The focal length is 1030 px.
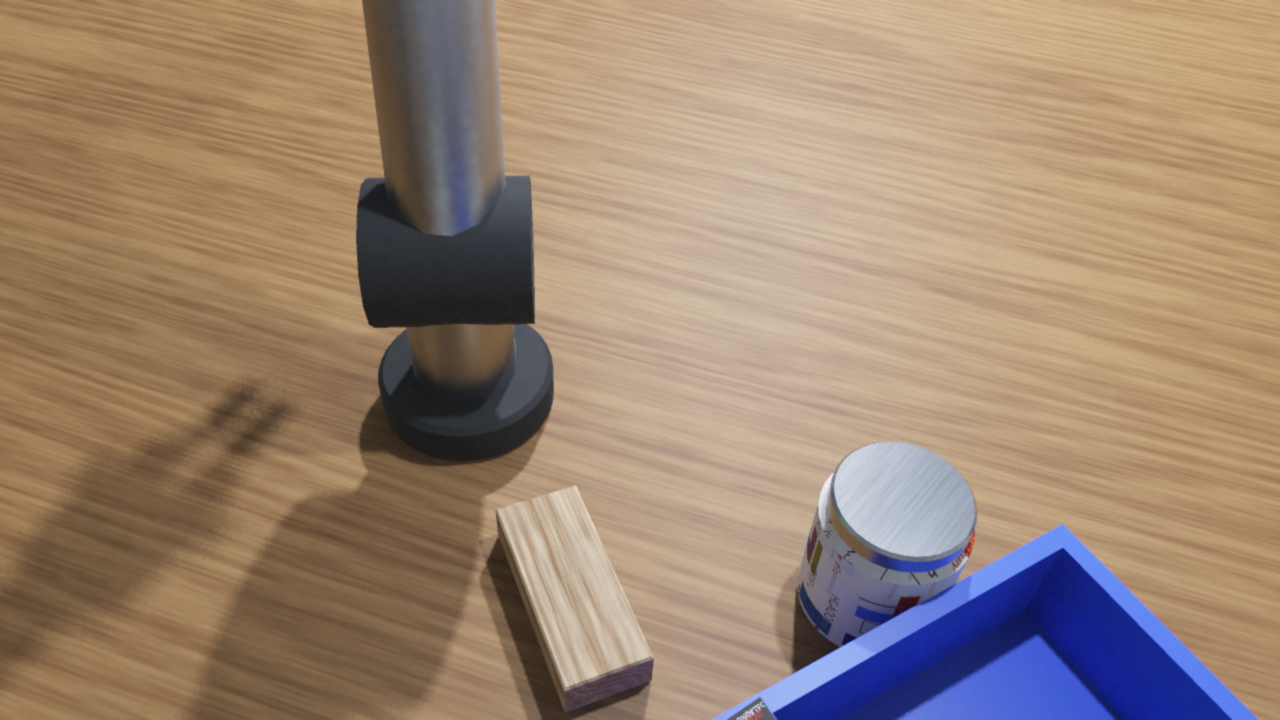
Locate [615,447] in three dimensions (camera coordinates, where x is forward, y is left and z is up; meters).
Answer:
(0.732, 0.017, -0.062)

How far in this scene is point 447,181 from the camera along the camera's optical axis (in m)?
0.59

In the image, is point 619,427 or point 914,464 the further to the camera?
point 619,427

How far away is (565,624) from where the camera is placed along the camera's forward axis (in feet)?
1.98

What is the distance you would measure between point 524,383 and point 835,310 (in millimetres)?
272

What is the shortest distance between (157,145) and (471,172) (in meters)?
0.51

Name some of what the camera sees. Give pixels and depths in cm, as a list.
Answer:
- block (573, 599): 61.3 cm

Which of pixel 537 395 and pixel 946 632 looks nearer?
pixel 946 632

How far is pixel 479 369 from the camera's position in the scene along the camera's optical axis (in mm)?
689

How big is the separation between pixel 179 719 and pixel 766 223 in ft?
1.94

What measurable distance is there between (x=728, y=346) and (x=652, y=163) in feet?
0.80

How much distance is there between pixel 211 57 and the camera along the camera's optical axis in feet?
3.48

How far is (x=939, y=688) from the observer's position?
613 mm

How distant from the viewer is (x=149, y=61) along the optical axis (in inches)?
41.34

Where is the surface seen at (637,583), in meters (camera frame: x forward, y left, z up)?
(0.657, 0.002, -0.143)

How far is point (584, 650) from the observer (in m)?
0.59

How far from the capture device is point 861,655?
547mm

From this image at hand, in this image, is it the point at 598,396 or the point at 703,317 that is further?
the point at 703,317
